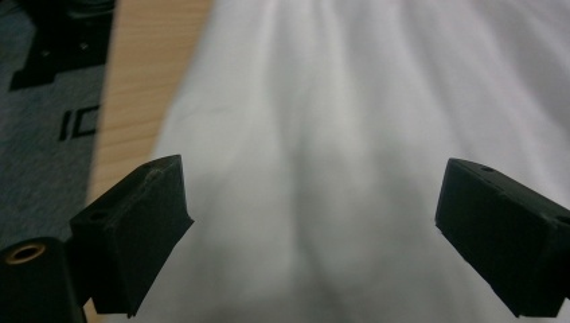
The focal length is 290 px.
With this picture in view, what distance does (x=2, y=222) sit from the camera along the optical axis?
86.9cm

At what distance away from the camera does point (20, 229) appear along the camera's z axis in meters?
0.86
